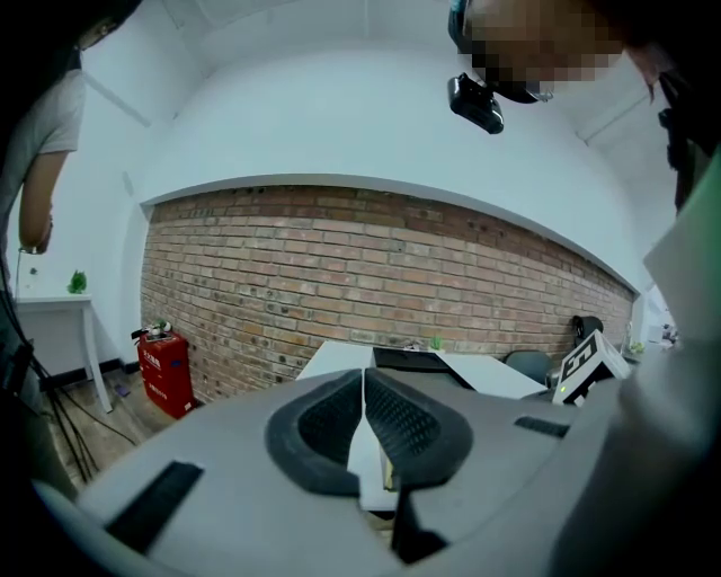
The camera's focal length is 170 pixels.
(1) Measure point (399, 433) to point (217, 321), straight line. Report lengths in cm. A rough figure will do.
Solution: 103 cm
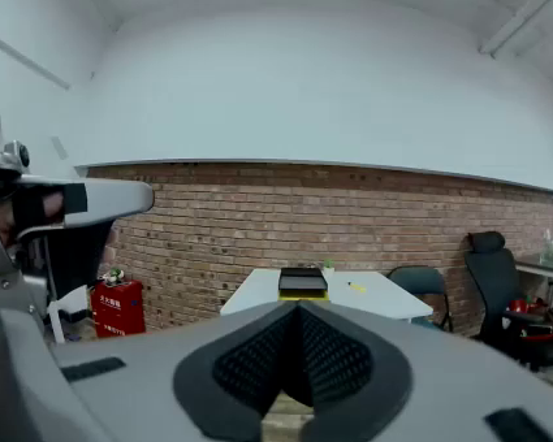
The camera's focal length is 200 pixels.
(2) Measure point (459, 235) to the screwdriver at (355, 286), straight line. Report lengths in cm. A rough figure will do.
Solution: 96 cm
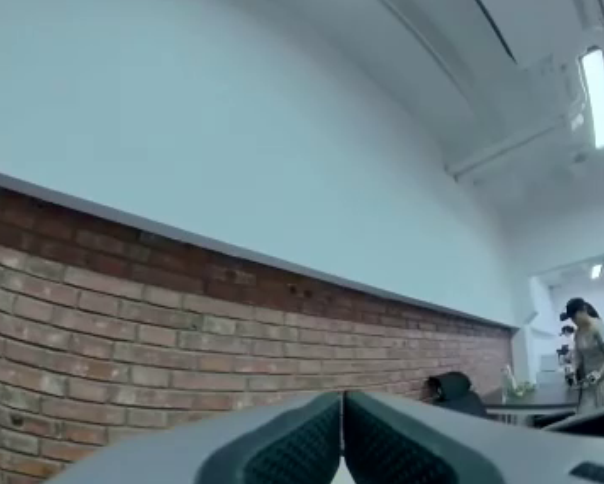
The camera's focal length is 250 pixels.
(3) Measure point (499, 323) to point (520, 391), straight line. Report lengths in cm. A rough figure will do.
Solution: 74 cm
